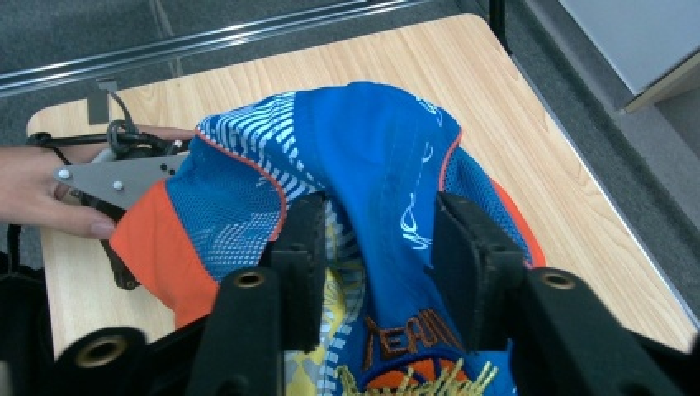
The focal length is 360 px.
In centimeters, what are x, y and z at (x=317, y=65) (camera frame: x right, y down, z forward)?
(-4.1, -17.1, 46.3)

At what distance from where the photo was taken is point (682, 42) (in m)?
1.06

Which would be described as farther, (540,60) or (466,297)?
(540,60)

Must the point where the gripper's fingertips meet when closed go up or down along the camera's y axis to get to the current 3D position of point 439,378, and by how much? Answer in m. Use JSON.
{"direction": "down", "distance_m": 0.039}

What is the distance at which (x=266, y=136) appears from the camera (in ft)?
0.47

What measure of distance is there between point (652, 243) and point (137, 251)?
139.4 centimetres

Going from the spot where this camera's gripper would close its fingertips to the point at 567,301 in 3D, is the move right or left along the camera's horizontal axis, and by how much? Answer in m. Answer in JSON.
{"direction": "right", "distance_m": 0.029}

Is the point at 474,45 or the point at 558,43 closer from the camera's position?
the point at 474,45

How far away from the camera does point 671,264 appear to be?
1076mm

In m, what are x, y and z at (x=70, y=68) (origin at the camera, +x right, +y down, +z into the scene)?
(-0.866, -0.401, 1.104)

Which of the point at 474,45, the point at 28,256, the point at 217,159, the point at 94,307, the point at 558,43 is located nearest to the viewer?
the point at 217,159

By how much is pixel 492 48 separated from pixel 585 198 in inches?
9.53

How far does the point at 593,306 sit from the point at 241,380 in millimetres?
58

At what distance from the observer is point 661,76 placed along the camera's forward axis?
1142 millimetres

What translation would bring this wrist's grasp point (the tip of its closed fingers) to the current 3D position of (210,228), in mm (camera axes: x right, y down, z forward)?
(-73, 8, 54)

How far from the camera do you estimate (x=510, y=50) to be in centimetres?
134.9

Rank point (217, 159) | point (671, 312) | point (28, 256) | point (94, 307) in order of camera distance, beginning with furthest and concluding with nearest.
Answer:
point (28, 256)
point (671, 312)
point (94, 307)
point (217, 159)

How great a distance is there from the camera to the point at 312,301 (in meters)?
0.07

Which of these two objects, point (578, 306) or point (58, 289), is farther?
point (58, 289)

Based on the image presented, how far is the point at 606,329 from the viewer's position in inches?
2.18

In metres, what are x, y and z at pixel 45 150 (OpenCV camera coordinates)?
(-0.234, -0.036, 0.274)

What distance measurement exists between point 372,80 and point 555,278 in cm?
42.8

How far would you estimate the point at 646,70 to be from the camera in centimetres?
116.9

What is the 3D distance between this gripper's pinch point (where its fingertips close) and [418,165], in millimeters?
45

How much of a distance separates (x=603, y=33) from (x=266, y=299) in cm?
160.9

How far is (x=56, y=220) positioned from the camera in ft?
0.85

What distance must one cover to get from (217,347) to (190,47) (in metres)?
1.35
